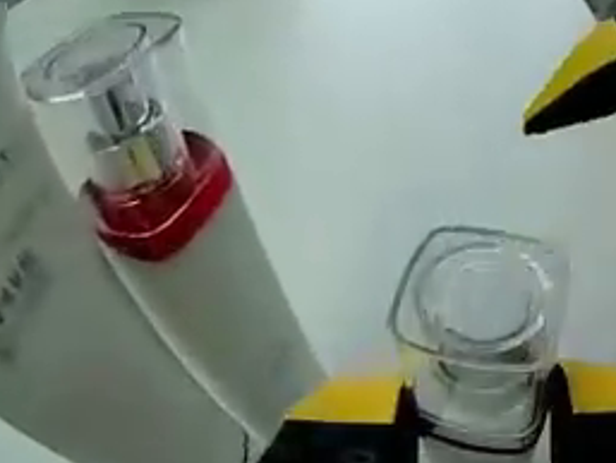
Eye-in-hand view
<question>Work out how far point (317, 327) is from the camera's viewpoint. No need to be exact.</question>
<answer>247 mm</answer>
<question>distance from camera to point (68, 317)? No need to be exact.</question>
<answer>104 mm</answer>
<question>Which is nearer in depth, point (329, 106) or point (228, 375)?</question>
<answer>point (228, 375)</answer>
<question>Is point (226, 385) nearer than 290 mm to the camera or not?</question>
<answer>yes</answer>
